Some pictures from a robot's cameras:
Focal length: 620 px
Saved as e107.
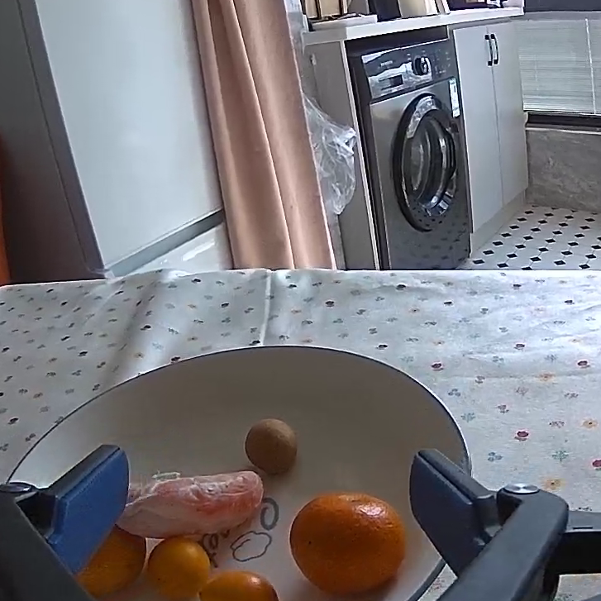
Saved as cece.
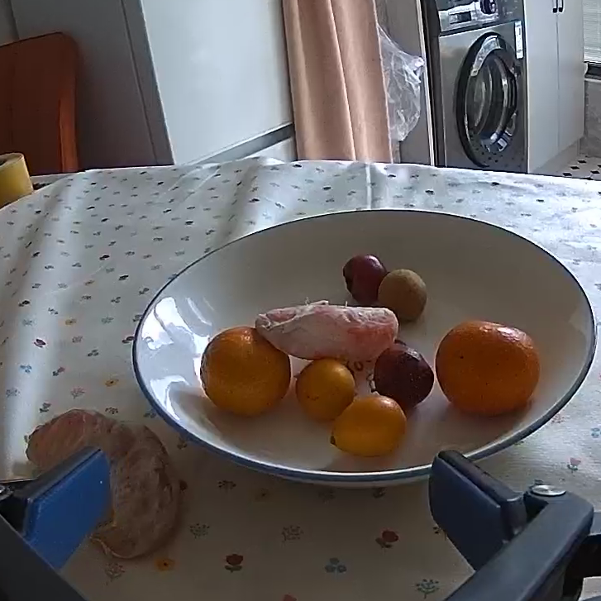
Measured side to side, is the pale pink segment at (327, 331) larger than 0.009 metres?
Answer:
Yes.
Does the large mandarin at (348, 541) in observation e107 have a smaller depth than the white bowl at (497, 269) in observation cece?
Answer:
Yes.
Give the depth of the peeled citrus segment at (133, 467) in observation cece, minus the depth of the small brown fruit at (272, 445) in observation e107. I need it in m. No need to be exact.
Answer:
-0.06 metres.
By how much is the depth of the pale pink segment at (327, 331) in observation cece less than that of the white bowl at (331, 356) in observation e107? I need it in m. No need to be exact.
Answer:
0.06 metres.
